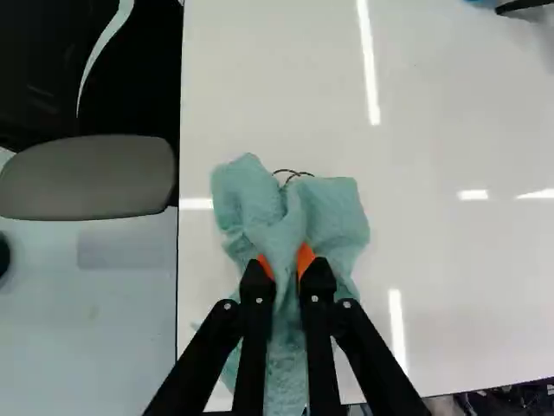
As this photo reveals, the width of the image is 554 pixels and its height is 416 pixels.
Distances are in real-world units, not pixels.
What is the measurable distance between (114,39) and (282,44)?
53.3cm

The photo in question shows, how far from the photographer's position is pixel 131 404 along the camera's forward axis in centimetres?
88.6

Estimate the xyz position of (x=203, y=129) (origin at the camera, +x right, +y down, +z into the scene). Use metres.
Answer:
(-0.094, -0.101, 0.240)

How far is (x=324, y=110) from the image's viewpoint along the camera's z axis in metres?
0.242

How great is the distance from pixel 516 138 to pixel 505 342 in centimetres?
23.2

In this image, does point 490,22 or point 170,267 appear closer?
point 490,22

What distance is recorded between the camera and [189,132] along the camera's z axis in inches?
9.46

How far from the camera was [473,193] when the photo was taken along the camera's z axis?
0.229 meters

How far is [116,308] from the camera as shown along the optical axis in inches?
37.08

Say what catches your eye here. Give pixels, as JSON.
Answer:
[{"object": "green towel", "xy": [333, 212]}]

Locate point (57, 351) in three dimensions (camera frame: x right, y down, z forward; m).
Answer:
(-1.060, 0.627, 0.915)

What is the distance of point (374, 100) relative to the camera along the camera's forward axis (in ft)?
0.801

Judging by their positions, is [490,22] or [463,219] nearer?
[463,219]

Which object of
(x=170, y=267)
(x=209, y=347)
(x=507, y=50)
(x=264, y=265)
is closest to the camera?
(x=209, y=347)

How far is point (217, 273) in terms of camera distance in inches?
8.59

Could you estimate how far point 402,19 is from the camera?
0.852ft

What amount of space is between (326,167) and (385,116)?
0.311ft

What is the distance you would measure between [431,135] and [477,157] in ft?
0.190
